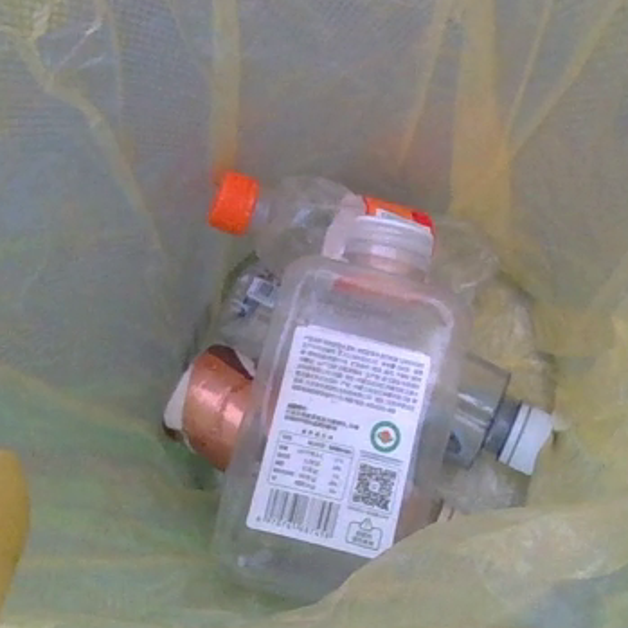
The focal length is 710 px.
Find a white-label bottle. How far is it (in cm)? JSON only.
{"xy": [333, 474], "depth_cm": 28.3}
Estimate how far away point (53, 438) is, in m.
0.253
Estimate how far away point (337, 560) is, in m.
0.281
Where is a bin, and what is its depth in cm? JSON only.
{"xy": [472, 9], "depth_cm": 25.2}
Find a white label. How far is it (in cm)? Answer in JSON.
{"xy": [349, 407], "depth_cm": 28.5}
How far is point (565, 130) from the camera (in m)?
0.264
